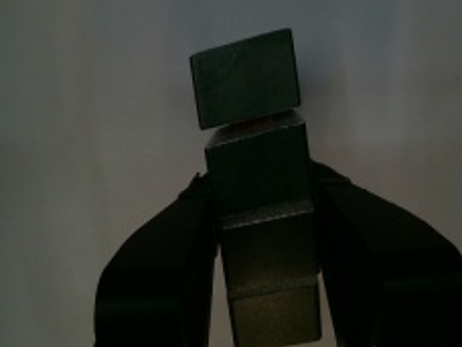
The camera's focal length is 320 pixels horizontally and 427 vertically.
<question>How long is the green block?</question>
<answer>30mm</answer>
